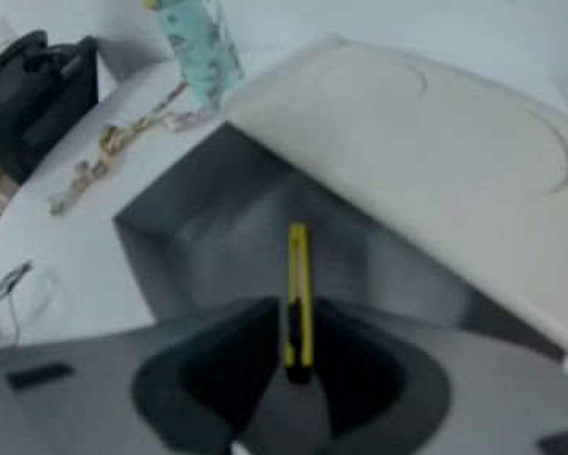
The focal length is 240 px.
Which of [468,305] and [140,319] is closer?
[468,305]

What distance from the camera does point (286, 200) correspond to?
193mm

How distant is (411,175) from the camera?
105 mm

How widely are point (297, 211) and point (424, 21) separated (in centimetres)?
34.0

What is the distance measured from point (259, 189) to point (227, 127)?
59 mm

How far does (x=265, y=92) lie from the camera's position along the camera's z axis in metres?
0.163

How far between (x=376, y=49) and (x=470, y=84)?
86mm

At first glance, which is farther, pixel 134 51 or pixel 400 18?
pixel 134 51

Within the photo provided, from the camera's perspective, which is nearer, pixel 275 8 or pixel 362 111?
pixel 362 111

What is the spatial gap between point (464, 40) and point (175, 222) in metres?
0.441

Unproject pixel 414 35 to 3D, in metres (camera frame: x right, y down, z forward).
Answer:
(0.199, -0.282, 0.256)

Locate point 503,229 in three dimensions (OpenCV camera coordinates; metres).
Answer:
(0.095, 0.005, 0.082)

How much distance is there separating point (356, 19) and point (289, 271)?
0.381 m

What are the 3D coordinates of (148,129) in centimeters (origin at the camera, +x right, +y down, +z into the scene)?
(-21.3, -14.5, 32.1)

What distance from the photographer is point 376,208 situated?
0.339 ft

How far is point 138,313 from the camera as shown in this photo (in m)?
0.181

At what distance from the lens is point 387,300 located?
5.60 inches

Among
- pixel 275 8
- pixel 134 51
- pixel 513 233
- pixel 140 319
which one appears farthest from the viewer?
pixel 134 51

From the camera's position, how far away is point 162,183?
0.162 metres

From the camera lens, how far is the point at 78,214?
26.2 cm

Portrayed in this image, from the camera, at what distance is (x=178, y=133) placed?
0.960 feet

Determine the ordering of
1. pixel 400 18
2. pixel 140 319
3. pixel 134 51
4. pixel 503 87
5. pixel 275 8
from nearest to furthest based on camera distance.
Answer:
1. pixel 503 87
2. pixel 140 319
3. pixel 400 18
4. pixel 275 8
5. pixel 134 51

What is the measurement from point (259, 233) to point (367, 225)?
0.081 meters
